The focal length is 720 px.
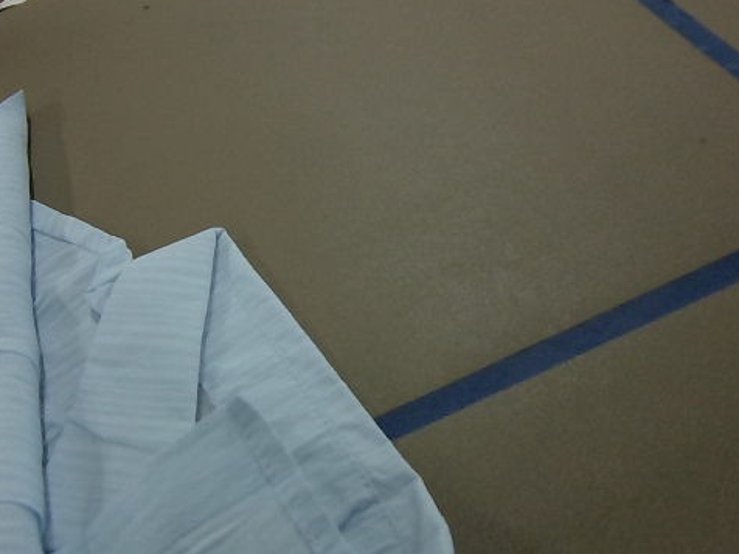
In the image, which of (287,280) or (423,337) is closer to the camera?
(423,337)

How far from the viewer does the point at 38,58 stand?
427 millimetres

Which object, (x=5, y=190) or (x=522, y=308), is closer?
(x=522, y=308)

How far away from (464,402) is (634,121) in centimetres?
13.5

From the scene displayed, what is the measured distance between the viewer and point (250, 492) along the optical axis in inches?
8.63

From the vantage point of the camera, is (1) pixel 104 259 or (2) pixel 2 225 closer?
(1) pixel 104 259

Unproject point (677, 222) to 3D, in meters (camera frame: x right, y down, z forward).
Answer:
(0.105, -0.018, 0.250)

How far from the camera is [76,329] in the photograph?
0.934ft

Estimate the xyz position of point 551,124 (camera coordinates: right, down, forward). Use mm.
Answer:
(73, -61, 293)

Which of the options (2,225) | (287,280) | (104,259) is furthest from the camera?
(2,225)

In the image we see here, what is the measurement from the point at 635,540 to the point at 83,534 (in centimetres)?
16.5

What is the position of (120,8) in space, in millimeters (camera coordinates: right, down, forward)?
(-153, -165, 439)

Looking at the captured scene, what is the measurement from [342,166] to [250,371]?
10.3 centimetres

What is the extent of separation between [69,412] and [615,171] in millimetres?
219

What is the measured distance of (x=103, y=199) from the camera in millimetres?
333

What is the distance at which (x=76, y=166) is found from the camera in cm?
35.3

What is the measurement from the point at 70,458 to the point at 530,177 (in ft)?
0.64

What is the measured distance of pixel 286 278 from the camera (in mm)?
276

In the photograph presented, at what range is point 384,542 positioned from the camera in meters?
0.20

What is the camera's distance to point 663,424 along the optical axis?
0.684ft

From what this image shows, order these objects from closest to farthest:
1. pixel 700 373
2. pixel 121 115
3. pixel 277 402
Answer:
1. pixel 700 373
2. pixel 277 402
3. pixel 121 115

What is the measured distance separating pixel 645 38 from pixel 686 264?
0.396 ft

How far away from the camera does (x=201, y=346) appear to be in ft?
0.86
